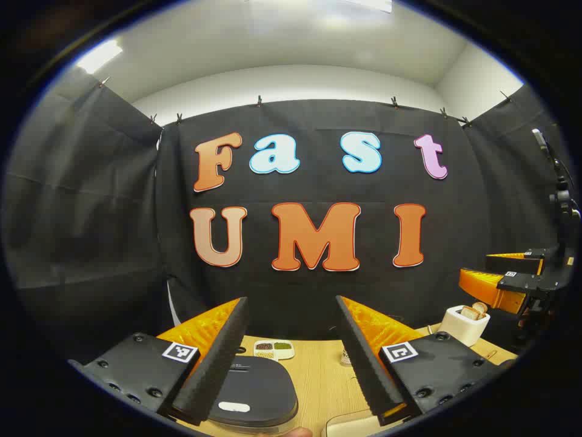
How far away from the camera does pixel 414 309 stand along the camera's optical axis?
626 mm

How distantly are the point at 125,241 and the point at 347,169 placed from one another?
109.1 centimetres

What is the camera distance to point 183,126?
1024 mm

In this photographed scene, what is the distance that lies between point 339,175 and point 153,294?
3.805ft

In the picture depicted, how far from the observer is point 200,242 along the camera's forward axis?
91.1 centimetres

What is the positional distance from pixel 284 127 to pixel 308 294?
88.9 centimetres

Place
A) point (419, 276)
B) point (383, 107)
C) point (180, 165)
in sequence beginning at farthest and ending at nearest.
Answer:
1. point (180, 165)
2. point (383, 107)
3. point (419, 276)

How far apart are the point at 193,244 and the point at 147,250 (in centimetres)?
27.1

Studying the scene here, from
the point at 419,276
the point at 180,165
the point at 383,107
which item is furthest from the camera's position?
the point at 180,165

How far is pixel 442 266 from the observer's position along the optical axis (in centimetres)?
60.5

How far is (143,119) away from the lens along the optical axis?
0.811 m

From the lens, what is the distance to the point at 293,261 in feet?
2.524

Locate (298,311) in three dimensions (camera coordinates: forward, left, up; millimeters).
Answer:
(751, -34, -454)

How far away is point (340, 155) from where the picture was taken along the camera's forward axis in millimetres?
786

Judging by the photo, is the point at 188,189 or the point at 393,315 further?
the point at 188,189

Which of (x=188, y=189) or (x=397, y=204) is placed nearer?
(x=397, y=204)

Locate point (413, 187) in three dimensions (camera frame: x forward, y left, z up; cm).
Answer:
(71.0, -53.2, 15.5)

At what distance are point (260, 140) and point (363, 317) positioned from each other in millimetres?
957

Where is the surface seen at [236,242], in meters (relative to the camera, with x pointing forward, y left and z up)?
(0.846, 0.248, -0.123)

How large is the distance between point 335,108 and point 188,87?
1.188 m

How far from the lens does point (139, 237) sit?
77.4 cm

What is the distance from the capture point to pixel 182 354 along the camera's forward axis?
0.052 m

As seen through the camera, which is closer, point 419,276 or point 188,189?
point 419,276
